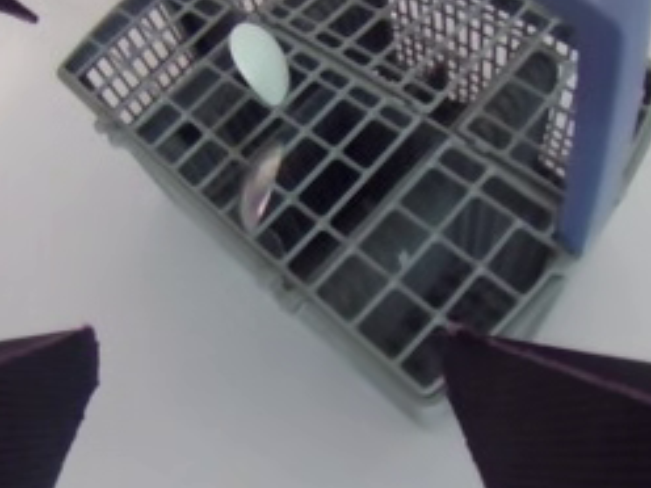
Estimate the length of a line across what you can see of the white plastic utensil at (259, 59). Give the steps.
Actual size ≈ 3.1 cm
Endpoints: (237, 25), (285, 97)
Apparent size = √((285 - 237)² + (97 - 25)²) = 87 px
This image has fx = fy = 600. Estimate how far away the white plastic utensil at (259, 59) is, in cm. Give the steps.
Distance = focal length · actual size / apparent size = 600 · 3.1 / 87 = 21.4 cm
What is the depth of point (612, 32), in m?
0.10
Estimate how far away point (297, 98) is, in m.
0.22
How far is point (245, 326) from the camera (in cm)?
30.4
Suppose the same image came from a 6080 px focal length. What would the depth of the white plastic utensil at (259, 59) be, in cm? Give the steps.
Distance = focal length · actual size / apparent size = 6080 · 3.1 / 87 = 216.6 cm
